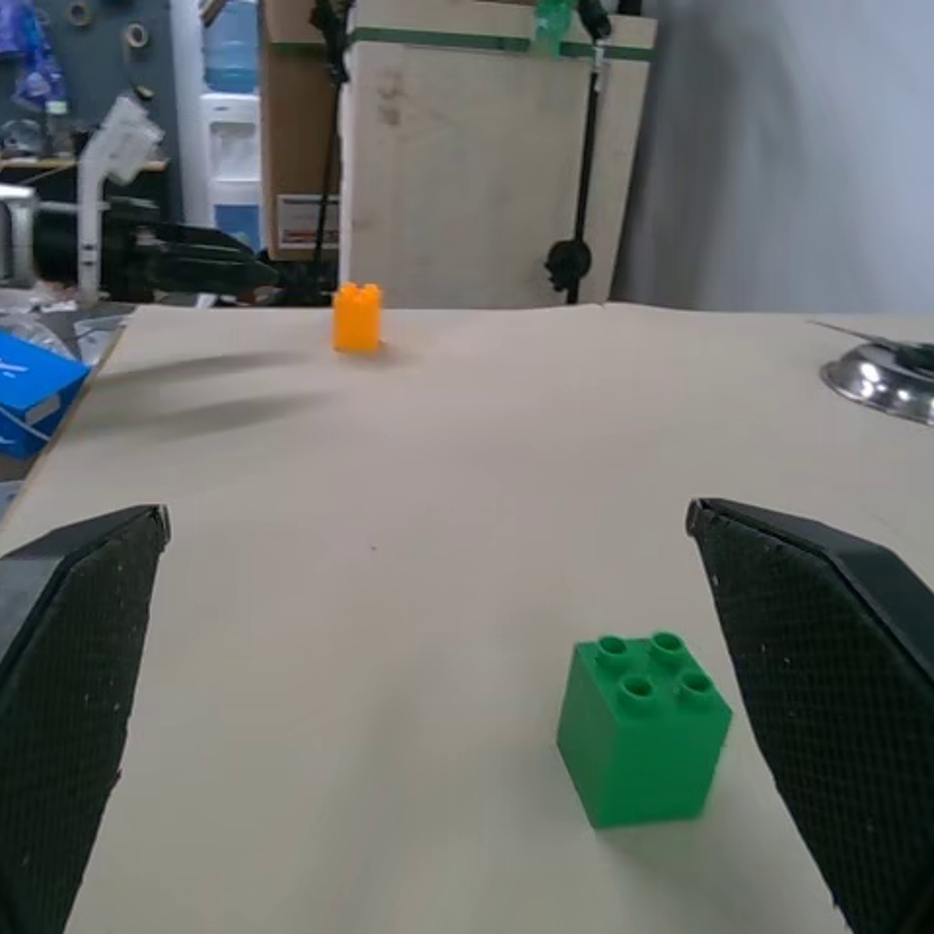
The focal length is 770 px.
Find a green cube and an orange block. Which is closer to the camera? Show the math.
Green cube: pixel (645, 718), depth ≈ 19.1 cm
Orange block: pixel (359, 306), depth ≈ 53.9 cm
Compare the depths: 19.1 < 53.9
Closer: green cube
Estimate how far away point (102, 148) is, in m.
0.43
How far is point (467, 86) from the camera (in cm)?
104.5
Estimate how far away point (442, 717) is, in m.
0.24
